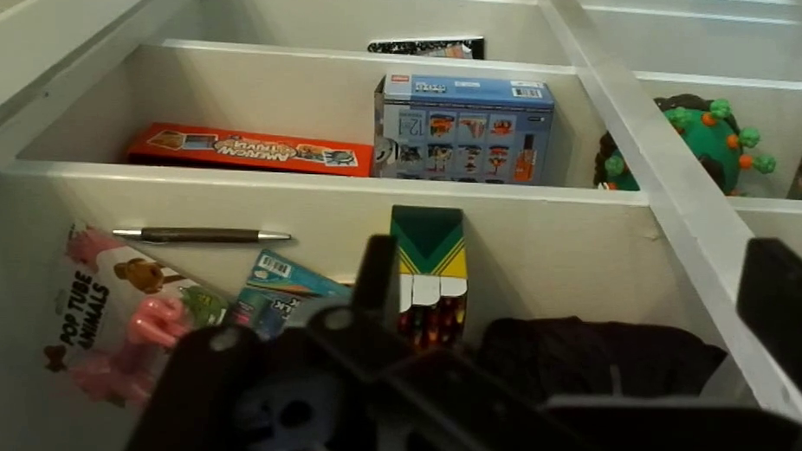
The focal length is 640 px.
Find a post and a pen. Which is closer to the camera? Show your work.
Post: pixel (702, 235), depth ~ 42.4 cm
Pen: pixel (206, 235), depth ~ 49.4 cm
Compare the depths: 42.4 < 49.4
Closer to the camera: post
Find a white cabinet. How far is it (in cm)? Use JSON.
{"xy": [298, 3], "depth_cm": 96.9}
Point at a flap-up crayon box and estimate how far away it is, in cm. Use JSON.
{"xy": [430, 257], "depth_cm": 45.6}
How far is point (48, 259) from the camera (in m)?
0.511
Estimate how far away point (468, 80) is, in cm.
72.4
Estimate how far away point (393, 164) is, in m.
0.727
